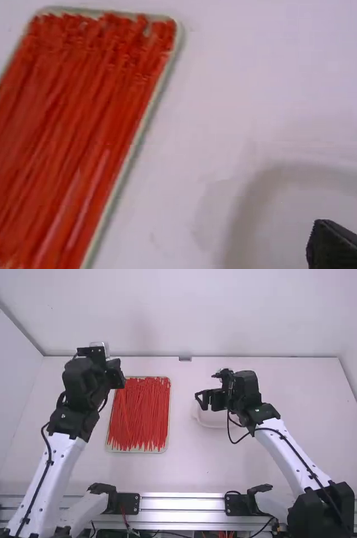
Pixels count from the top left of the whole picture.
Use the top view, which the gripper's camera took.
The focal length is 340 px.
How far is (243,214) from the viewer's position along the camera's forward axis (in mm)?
308

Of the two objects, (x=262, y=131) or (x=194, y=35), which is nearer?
(x=262, y=131)

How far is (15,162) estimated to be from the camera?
40.3 cm

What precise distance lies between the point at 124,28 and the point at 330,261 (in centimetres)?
38.2

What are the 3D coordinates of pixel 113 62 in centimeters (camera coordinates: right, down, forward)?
(-8.0, -8.8, 40.1)

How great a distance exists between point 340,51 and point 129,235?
271mm

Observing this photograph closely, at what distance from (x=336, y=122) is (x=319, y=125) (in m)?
0.014

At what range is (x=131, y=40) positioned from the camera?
0.401 metres

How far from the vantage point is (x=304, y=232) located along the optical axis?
28.7 cm

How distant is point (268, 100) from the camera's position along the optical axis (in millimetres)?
335

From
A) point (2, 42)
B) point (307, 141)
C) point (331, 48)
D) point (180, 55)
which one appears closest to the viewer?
point (307, 141)

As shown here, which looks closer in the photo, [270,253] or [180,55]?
[270,253]

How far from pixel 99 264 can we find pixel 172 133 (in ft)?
0.497

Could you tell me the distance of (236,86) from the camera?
0.352 m

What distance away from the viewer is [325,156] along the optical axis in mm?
302

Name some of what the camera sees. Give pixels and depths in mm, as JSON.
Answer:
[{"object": "white bowl", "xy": [319, 208], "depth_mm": 289}]

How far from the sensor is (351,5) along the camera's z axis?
341 millimetres

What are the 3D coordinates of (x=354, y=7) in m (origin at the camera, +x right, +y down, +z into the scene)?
(0.173, -0.126, 0.339)
